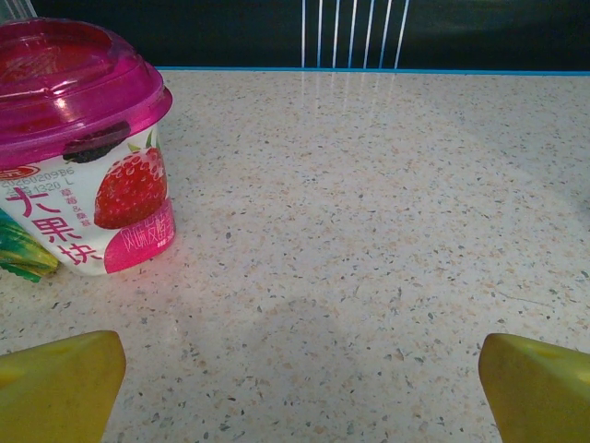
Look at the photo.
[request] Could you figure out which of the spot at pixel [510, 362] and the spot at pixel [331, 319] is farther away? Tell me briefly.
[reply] My answer is the spot at pixel [331, 319].
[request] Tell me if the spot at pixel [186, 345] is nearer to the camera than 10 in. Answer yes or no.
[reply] yes
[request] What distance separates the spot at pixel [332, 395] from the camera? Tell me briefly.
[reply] It's about 6.3 in away.
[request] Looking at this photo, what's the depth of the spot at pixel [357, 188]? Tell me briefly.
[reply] Depth: 10.2 in.
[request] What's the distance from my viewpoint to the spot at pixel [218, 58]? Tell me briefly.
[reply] Roughly 17.1 in.
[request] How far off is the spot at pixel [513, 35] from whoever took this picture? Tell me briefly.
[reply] It's about 15.7 in away.
